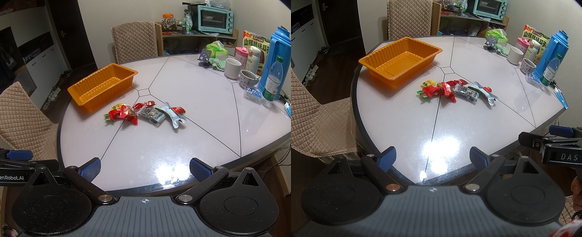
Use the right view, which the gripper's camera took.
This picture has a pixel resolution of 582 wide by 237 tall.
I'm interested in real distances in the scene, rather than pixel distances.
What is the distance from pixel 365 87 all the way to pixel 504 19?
1.719 meters

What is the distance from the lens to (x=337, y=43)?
2.209 m

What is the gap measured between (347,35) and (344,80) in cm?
157.5

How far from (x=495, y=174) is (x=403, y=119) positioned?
337mm

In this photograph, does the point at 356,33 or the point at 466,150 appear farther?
the point at 356,33

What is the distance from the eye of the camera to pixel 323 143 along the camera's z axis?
24.07 inches

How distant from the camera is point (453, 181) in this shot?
0.301 metres

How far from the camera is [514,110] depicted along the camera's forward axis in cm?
44.7

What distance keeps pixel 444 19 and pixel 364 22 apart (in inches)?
37.01

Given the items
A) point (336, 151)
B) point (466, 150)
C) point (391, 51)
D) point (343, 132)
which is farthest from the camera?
point (343, 132)

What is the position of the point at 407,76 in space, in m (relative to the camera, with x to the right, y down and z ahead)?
(-0.090, -0.138, 0.466)

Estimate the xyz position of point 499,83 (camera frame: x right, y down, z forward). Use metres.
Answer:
(0.287, -0.137, 0.528)

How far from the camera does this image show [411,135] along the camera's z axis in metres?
0.358

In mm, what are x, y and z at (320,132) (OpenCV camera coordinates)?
(-726, 113, 645)

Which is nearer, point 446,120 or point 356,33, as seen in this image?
point 446,120

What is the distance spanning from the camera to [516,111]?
0.444 m

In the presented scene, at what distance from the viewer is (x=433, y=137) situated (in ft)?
1.181

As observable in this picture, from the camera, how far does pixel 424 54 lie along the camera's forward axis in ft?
1.849

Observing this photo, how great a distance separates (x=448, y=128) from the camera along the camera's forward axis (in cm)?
38.1

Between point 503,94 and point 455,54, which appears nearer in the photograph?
point 503,94

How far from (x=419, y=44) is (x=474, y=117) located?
15.81 inches

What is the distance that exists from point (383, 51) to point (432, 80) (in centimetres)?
25.6

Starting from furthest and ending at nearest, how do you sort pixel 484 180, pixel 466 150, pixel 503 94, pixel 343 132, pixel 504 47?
pixel 504 47 → pixel 343 132 → pixel 503 94 → pixel 466 150 → pixel 484 180
